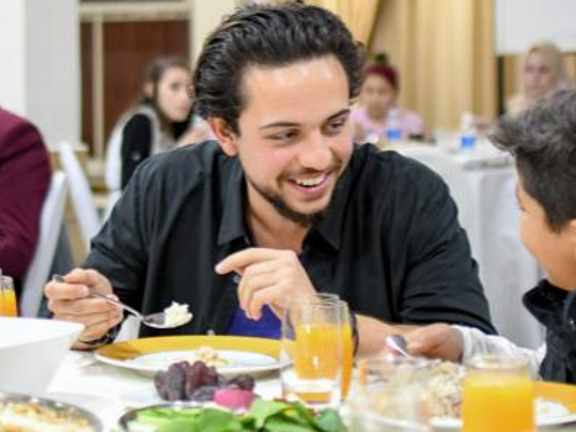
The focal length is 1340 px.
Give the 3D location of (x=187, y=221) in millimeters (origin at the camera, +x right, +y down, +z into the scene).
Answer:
(-197, 10, 2615)

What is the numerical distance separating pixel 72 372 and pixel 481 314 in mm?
807

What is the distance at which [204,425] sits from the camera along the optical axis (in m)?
1.44

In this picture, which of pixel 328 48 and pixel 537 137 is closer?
pixel 537 137

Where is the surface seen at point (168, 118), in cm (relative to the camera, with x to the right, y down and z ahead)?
(-65, -53, 732)

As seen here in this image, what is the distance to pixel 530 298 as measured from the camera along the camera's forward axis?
2097mm

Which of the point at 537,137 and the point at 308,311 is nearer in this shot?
the point at 308,311

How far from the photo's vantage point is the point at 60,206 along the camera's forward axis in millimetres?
4006

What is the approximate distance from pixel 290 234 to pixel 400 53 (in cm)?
904

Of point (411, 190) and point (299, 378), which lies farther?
point (411, 190)

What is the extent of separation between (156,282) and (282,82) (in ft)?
1.53

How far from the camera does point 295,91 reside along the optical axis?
2471mm

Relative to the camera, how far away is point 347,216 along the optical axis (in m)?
2.55

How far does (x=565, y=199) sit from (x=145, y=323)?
802mm

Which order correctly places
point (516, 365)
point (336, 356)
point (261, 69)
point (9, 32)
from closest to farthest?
point (516, 365) → point (336, 356) → point (261, 69) → point (9, 32)

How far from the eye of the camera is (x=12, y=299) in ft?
7.08

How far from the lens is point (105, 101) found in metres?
13.5

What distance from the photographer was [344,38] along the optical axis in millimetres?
2586

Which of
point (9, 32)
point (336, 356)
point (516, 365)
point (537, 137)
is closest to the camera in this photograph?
point (516, 365)

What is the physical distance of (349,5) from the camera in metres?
11.4

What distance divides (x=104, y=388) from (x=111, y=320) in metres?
0.32

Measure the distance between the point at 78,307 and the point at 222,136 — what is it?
1.88 feet

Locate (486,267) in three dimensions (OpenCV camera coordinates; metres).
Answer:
(0.80, 0.21, 5.35)
